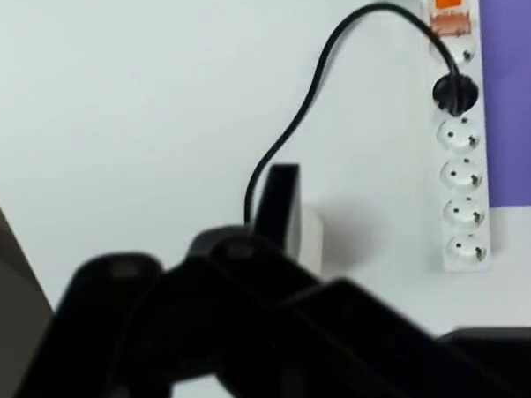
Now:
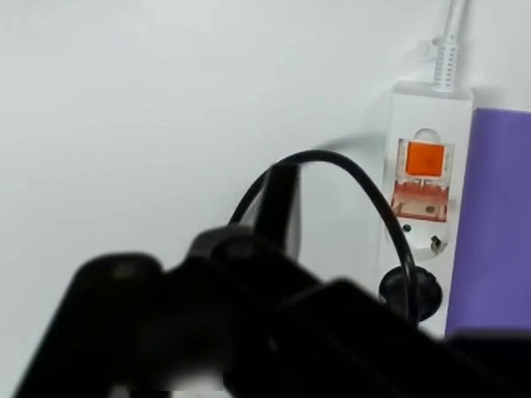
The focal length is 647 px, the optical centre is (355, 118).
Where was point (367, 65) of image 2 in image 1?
out of view
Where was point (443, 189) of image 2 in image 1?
[465, 14]
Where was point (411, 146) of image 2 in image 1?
out of view
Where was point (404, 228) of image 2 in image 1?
[446, 44]
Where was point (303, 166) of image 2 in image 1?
[360, 23]
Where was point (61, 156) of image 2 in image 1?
[181, 55]
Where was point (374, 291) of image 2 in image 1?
[429, 102]
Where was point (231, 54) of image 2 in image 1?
out of view
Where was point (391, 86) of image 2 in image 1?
out of view
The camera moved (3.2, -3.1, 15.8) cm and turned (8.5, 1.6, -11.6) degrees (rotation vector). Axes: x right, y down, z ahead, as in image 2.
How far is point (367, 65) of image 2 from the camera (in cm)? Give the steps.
Same point in image 1: out of view, so can't triangulate
Depth ≈ 40.9 cm
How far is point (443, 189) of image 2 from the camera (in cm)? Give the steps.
Same point in image 1: (465, 14)
Lens distortion: small
Corrected for the turn = (465, 14) rotated by (-8.5, -1.6, 11.6) degrees = (454, 132)
Shift in y = 132 - 189 = -57 px
Pixels from centre = 132 - 118 = 14 px
Depth = (focal length · move down - pixels from centre · move ahead) / shift = (647 · (-3.1) - 14 · 15.8) / (-57) = (-2005.7 - 221.2) / (-57) = -2226.9 / (-57) = 39.1 cm
